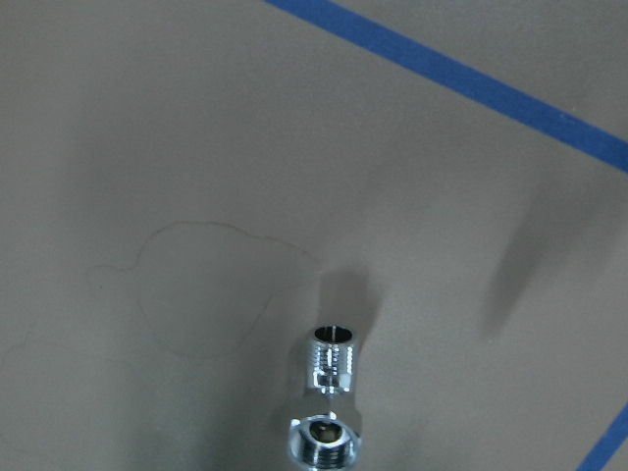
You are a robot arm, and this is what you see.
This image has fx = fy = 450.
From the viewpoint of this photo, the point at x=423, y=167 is 18.2 cm away.
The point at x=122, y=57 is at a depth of 18.1 cm.
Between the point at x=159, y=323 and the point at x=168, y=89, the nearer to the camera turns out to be the point at x=168, y=89.
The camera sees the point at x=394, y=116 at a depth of 17.8 cm.
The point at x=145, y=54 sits 18.0 cm from the camera.
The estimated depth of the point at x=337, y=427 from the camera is 16.4 cm.
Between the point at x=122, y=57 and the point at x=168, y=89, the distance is 2.2 cm.
